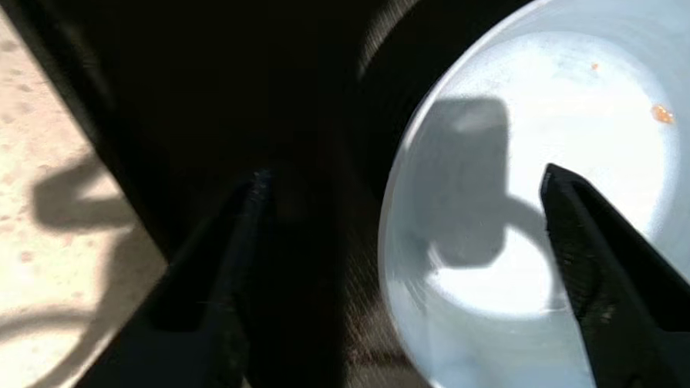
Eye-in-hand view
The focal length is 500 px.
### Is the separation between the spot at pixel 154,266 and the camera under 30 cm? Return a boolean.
True

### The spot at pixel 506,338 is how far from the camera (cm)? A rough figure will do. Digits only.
16

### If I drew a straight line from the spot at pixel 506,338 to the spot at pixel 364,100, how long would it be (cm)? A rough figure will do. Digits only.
9

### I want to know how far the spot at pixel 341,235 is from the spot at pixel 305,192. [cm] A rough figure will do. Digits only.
2

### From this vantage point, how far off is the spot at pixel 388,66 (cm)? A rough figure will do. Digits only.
16

